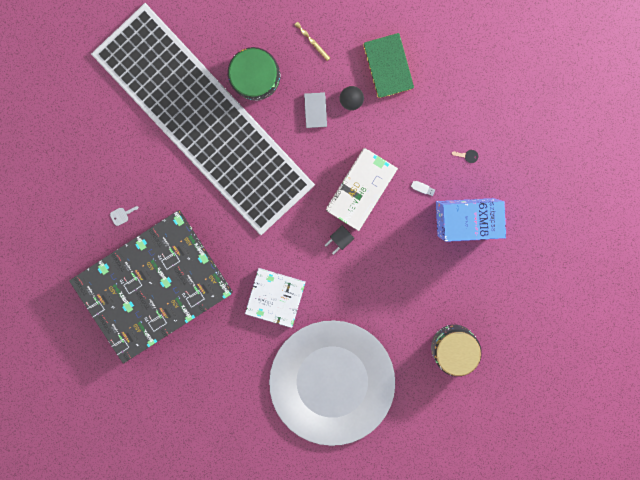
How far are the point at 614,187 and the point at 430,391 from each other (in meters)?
0.485

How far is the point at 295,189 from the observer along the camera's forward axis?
115.45 inches

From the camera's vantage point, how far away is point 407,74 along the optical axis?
2907 millimetres

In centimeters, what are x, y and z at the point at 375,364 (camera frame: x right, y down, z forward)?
(9.8, 22.0, 295.5)

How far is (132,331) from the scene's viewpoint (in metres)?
2.902

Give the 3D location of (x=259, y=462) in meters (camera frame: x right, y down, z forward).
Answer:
(-0.108, 0.395, 2.976)

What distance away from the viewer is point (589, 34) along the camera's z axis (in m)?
2.934

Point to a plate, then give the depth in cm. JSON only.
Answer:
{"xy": [332, 383], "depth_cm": 296.4}

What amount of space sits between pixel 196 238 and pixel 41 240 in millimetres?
278

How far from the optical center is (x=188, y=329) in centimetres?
296.3

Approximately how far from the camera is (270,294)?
292.9 cm

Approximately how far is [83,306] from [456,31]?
816 mm

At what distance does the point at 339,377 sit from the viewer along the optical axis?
296.4cm

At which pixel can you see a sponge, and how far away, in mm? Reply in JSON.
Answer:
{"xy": [388, 65], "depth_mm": 2906}

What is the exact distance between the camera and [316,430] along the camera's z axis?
9.712 ft

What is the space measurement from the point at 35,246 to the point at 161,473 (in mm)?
460
